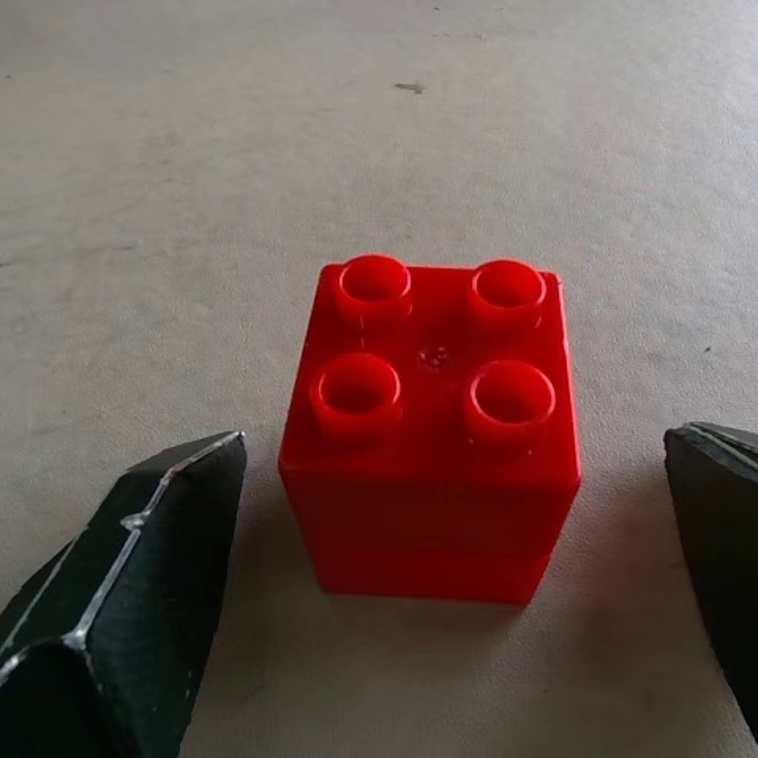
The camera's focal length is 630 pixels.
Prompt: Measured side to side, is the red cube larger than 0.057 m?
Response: No.

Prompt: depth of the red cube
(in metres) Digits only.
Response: 0.071

